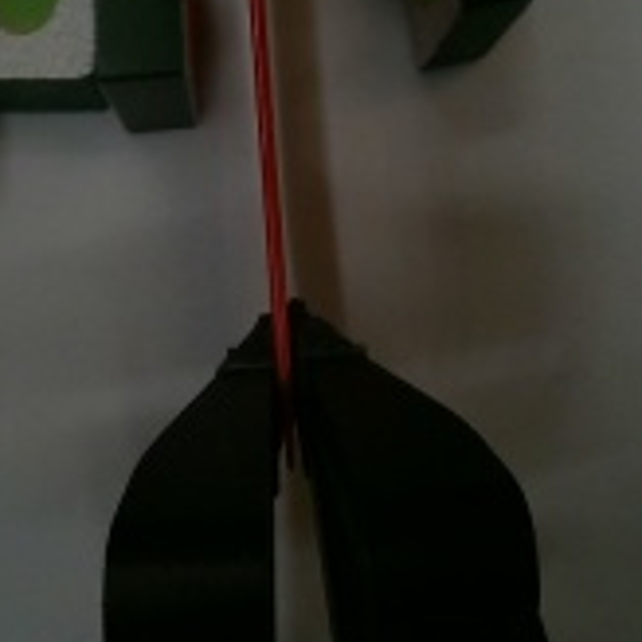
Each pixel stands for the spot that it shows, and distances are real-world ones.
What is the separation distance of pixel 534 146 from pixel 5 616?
6.72 inches

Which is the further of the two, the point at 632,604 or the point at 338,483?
the point at 632,604

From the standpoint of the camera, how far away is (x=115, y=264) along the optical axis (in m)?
0.16

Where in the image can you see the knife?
(264, 107)

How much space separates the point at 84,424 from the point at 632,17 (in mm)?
173

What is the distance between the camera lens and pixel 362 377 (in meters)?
0.11

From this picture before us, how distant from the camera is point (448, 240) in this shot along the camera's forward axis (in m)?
0.17

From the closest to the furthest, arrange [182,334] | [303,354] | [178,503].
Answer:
1. [178,503]
2. [303,354]
3. [182,334]

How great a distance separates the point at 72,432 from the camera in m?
0.16

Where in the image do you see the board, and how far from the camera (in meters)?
(550,342), 0.169 meters

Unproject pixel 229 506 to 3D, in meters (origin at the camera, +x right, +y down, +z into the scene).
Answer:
(-0.012, 0.017, 0.076)

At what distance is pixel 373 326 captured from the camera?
0.16 meters

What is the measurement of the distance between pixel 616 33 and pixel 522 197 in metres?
0.04

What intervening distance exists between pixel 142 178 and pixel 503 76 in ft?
0.33

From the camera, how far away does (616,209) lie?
0.558 ft

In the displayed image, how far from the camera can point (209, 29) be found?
156 mm

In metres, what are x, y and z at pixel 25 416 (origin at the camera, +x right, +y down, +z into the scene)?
(-0.079, 0.019, 0.158)

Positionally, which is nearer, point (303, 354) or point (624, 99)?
point (303, 354)

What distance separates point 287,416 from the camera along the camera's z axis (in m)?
0.12
